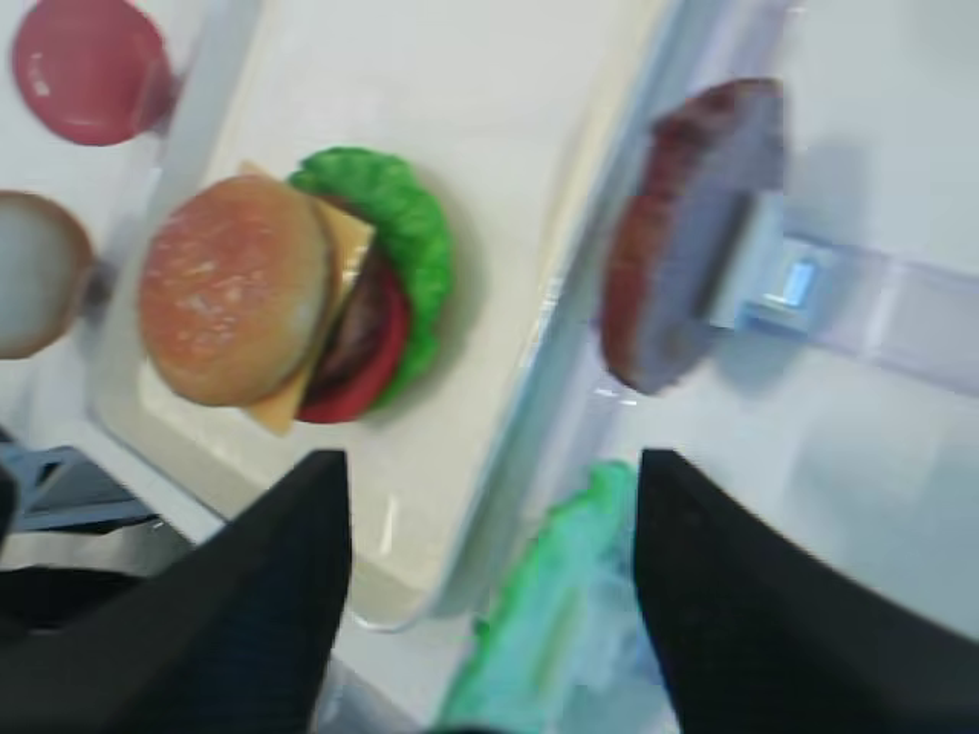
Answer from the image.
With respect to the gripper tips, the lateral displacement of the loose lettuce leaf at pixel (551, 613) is 1.7cm to the right.
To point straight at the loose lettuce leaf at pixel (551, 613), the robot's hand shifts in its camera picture down.
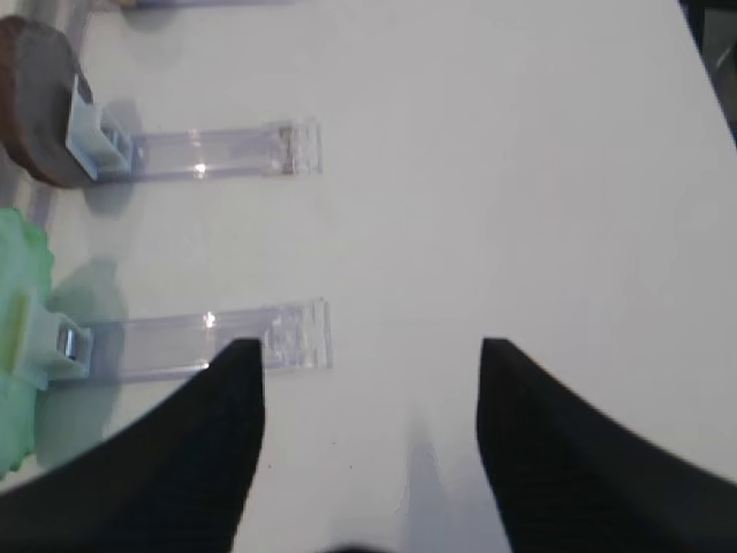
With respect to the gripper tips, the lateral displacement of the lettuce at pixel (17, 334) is 16.5cm to the left.
